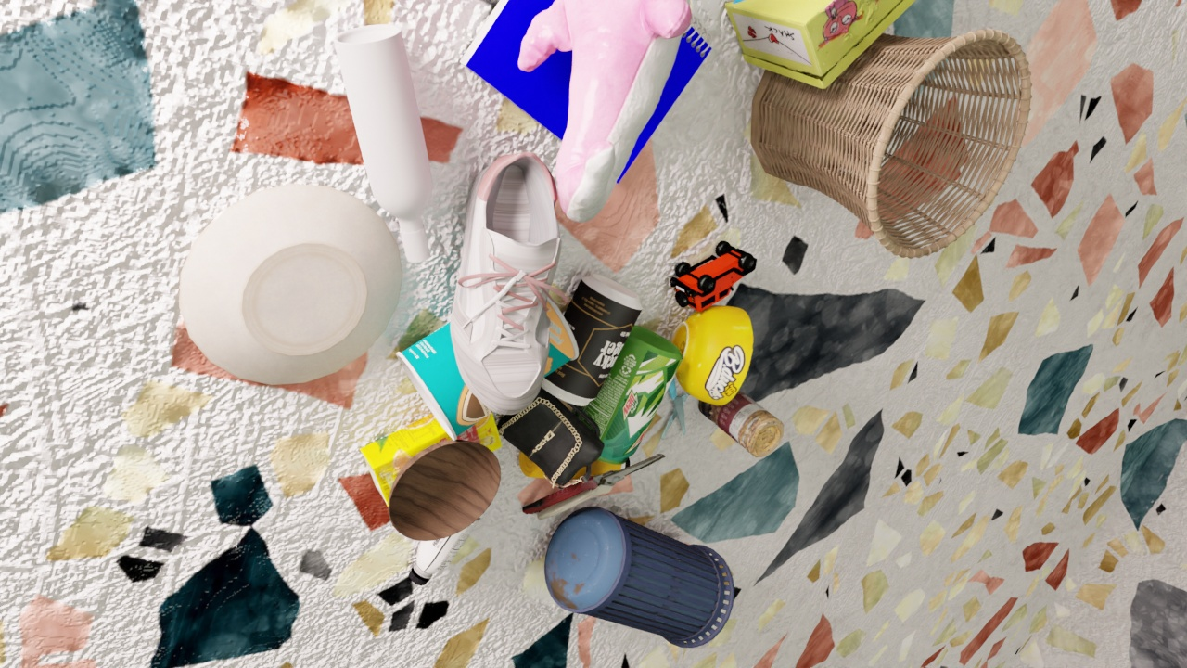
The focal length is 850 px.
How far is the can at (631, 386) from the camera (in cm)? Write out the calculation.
Edge pixels: (665, 338), (599, 461)
True span ≈ 15.9 cm
Span in pixels = √((665 - 599)² + (461 - 338)²) = 140 px
Distance from the camera = focal length × true span / span in pixels = 850 × 15.9 / 140 = 96.5 cm
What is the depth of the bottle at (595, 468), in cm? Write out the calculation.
Edge pixels: (517, 458), (628, 465)
True span ≈ 13.1 cm
Span in pixels = √((628 - 517)² + (465 - 458)²) = 111 px
Distance from the camera = focal length × true span / span in pixels = 850 × 13.1 / 111 = 100.3 cm
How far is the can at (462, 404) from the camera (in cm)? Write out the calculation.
Edge pixels: (423, 399), (560, 309)
True span ≈ 15.8 cm
Span in pixels = √((560 - 423)² + (399 - 309)²) = 164 px
Distance from the camera = focal length × true span / span in pixels = 850 × 15.8 / 164 = 81.9 cm
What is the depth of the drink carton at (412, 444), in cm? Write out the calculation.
Edge pixels: (372, 477), (493, 417)
True span ≈ 14.0 cm
Span in pixels = √((493 - 372)² + (477 - 417)²) = 135 px
Distance from the camera = focal length × true span / span in pixels = 850 × 14.0 / 135 = 88.1 cm
